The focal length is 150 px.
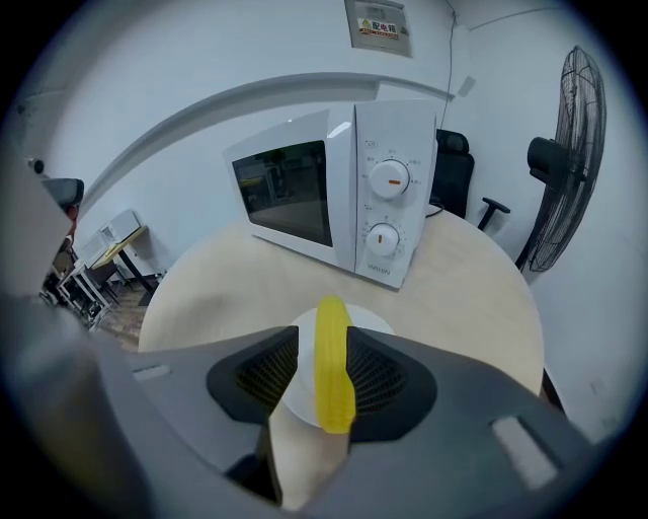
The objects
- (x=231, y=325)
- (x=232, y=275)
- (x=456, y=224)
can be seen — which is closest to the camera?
(x=231, y=325)

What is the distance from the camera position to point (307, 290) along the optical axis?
26.3 centimetres

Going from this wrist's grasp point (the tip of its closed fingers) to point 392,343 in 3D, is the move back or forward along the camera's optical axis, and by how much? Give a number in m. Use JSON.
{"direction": "back", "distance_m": 0.037}

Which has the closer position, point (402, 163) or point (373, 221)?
point (402, 163)

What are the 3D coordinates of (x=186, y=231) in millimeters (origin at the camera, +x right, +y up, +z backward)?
(-647, 103, -564)

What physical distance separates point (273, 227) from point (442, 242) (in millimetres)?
429

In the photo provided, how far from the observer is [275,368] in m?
0.07

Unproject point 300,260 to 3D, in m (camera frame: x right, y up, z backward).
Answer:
(-0.056, -0.014, -0.335)

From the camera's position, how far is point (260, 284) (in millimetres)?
284

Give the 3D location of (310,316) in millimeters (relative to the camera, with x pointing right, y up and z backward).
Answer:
(-21, -89, -207)

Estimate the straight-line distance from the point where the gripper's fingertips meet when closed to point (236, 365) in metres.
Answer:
0.07

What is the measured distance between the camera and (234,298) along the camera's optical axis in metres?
0.26

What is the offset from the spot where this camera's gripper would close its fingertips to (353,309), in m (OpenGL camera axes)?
(0.047, -0.027, -0.101)

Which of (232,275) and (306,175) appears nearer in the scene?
(306,175)

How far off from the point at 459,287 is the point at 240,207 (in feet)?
1.79

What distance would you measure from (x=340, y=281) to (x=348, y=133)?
224 mm

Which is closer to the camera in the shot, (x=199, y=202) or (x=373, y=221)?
(x=373, y=221)

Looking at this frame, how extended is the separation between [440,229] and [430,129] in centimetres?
39.2

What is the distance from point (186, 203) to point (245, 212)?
47.3 centimetres

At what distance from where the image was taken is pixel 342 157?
0.16 m

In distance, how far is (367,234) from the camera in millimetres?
204

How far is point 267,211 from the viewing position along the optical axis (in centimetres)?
32.6

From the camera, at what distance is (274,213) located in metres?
0.32

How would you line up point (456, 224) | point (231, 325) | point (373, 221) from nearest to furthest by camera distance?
point (373, 221) < point (231, 325) < point (456, 224)

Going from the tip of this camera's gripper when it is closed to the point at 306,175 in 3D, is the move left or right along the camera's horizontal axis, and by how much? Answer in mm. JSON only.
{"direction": "left", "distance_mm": 22}

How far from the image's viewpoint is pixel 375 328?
183mm

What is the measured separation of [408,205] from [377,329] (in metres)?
0.16
